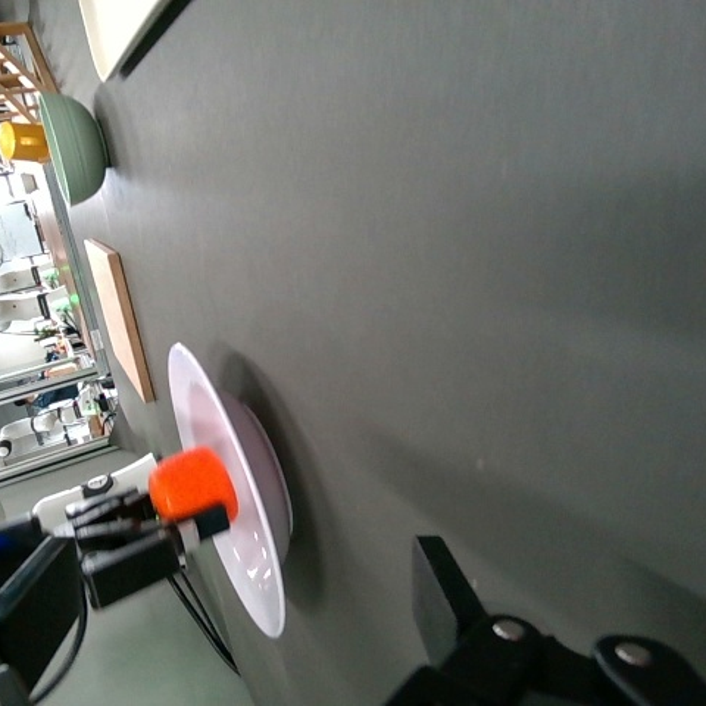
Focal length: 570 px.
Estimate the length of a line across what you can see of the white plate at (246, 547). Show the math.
Actual span ≈ 16.3 cm
Edge pixels: (202, 368), (285, 621)
Span in the image = sqrt((285 - 202)^2 + (621 - 368)^2) = 266 px
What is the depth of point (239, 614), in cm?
70.5
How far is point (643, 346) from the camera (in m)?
0.121
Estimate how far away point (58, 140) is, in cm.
63.4
